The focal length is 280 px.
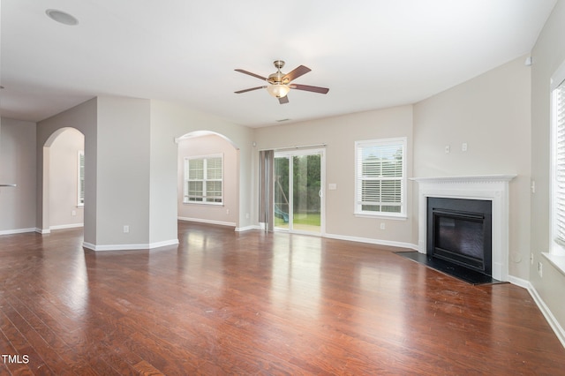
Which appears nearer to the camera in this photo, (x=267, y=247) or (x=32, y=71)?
(x=32, y=71)

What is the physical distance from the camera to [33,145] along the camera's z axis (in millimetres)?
7047

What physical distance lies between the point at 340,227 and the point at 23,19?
572cm

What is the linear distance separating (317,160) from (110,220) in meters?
4.40

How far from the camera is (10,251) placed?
496cm

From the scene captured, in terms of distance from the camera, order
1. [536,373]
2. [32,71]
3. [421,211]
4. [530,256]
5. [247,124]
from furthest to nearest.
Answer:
[247,124], [421,211], [32,71], [530,256], [536,373]

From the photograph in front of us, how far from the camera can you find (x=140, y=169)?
519 centimetres

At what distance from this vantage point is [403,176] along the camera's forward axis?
5.48m

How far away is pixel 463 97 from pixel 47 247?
7555mm

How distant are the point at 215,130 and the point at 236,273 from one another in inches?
149

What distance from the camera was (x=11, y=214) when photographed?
6715 mm

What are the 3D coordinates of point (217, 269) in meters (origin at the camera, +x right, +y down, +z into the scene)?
(-0.92, 1.16, 3.99)

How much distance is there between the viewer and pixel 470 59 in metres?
3.44

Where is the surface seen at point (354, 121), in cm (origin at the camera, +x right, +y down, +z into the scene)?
(154, -142, 600)

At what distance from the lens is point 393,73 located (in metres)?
3.87

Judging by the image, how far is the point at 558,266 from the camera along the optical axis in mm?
2232

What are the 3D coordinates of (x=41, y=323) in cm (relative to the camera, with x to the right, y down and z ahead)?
(-204, 115, 238)

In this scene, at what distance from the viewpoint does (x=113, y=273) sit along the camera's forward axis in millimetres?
3771

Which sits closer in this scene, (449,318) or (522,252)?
(449,318)

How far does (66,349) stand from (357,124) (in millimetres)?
5632

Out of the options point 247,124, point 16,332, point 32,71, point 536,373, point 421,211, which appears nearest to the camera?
point 536,373

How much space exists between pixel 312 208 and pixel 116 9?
5.20 m
